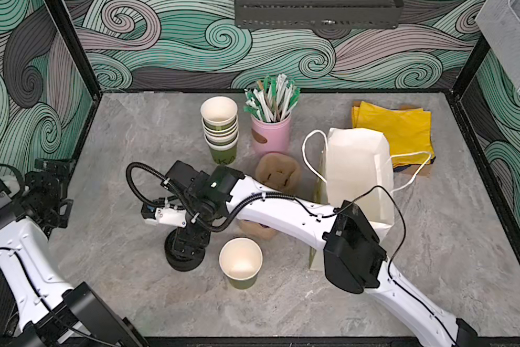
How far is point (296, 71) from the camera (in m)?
1.226
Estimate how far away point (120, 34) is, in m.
1.122
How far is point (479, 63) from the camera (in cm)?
116.0
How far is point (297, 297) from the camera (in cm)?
83.3
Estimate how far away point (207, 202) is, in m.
0.648
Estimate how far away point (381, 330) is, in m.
0.790
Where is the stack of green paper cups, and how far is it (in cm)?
(219, 115), 96.5 cm
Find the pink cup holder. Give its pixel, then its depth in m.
(267, 136), 0.994 m
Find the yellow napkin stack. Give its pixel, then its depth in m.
(409, 133), 1.077 m
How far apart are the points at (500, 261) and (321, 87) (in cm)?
66.5
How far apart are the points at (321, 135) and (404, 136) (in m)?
0.461
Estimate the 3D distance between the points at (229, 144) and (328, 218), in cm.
43.1
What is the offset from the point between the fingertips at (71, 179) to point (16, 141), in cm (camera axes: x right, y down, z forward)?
-17.0, -7.6, 8.4
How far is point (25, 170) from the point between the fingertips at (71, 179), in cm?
20.8
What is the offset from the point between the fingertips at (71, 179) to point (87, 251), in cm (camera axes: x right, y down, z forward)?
-1.4, 18.4, 10.3
